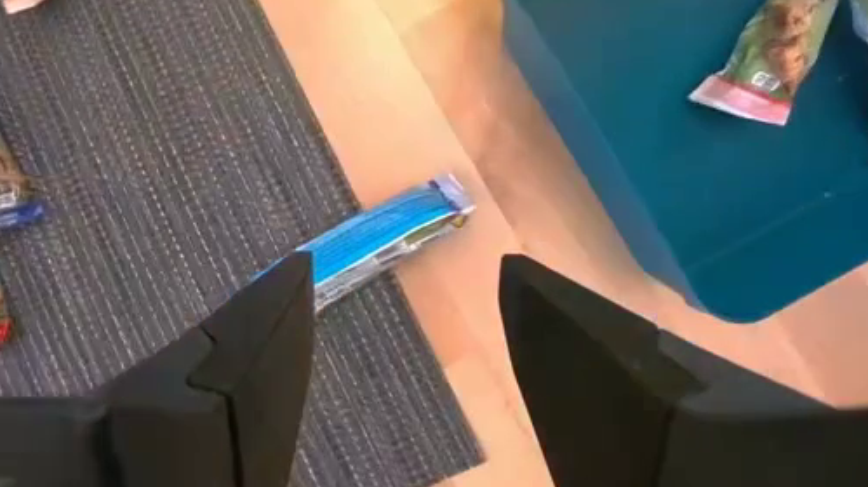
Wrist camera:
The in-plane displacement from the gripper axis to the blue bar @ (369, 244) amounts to 3 mm left and 68 mm down.
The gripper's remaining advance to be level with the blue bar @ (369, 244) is 147 mm.
